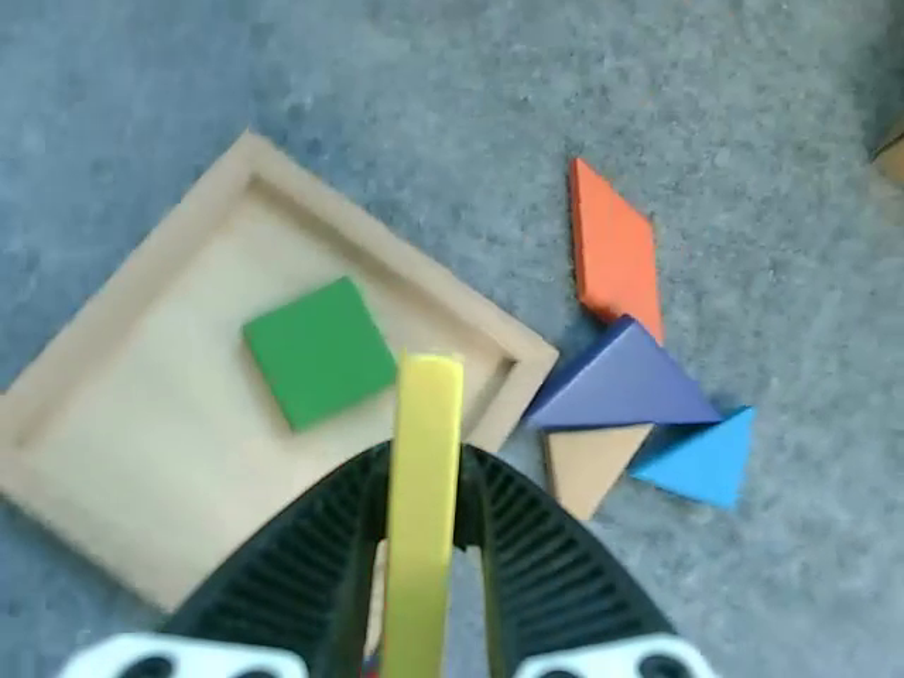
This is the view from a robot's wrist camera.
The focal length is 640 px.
A gripper closing on the green square needs an opening of about 3.5 cm.
The depth of the orange parallelogram is 20.8 cm.
The actual distance between the orange parallelogram at (x=615, y=247) and the square wooden tray at (x=143, y=270) is close to 14.4 cm.
